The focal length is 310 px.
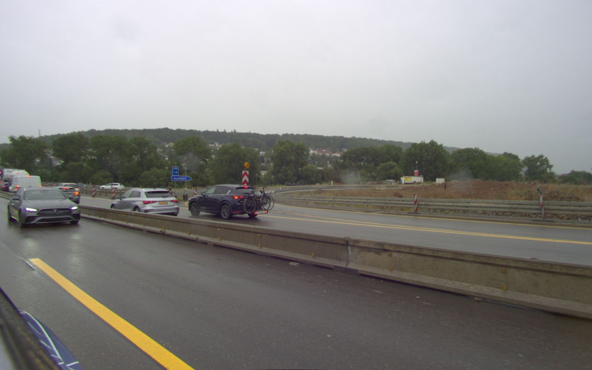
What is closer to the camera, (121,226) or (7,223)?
(121,226)

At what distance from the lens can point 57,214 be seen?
12.7m

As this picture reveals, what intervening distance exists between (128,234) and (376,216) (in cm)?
1199

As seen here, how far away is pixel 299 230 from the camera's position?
10.8 meters

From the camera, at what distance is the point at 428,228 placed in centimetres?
1168

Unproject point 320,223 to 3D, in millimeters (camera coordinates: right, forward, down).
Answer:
(1262, 13167, 1630)

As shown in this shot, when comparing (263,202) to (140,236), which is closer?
(140,236)

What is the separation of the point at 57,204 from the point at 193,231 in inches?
319

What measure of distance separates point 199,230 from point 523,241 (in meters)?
8.83

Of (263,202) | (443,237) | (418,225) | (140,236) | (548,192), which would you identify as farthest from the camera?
(548,192)

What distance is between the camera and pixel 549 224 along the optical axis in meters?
12.5

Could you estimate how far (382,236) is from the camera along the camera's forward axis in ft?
30.8

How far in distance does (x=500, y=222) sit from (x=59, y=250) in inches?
625

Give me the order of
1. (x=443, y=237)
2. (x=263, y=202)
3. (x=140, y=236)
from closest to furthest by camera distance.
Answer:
1. (x=443, y=237)
2. (x=140, y=236)
3. (x=263, y=202)

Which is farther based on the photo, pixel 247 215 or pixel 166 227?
pixel 247 215

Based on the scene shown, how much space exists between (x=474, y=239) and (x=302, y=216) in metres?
8.57

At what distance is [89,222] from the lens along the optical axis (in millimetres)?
13558

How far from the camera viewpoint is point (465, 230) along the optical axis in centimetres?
1078

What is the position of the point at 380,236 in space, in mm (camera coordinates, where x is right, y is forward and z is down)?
(2695, 9339, 1566)

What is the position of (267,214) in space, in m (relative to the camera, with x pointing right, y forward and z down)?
(-1.05, 13.50, 1.30)

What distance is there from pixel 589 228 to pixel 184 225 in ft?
46.7

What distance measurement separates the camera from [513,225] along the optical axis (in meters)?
11.9

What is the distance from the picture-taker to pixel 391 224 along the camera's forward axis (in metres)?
12.8
